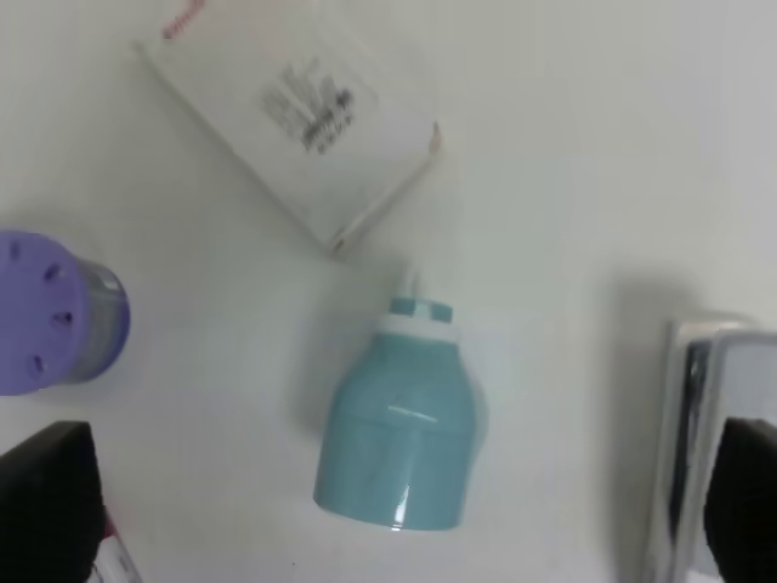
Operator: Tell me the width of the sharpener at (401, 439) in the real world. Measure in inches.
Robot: roughly 2.2 inches
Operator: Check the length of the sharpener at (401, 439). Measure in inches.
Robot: roughly 3.5 inches
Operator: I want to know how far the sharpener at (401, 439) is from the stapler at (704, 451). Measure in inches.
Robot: roughly 4.4 inches
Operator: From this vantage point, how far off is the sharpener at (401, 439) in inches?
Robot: roughly 10.6 inches
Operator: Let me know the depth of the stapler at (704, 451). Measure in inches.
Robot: roughly 10.7 inches
